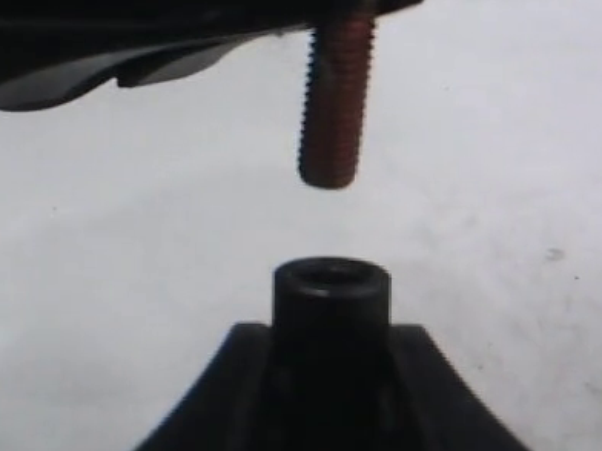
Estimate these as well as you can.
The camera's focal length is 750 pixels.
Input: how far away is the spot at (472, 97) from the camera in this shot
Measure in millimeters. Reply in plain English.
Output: From the viewpoint of this photo, the spot at (472, 97) is 492 mm away.
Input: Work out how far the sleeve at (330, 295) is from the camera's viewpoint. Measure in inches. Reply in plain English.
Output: The distance from the camera to the sleeve at (330, 295) is 4.2 in.
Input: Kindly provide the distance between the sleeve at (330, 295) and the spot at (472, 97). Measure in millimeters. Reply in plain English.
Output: Measured point to point, the sleeve at (330, 295) and the spot at (472, 97) are 413 mm apart.
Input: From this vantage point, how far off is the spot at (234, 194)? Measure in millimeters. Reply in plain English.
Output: The spot at (234, 194) appears at a camera distance of 423 mm.
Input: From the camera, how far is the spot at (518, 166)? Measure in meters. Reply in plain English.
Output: From the lens, the spot at (518, 166) is about 0.431 m away.
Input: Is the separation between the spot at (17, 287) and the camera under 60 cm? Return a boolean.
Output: true
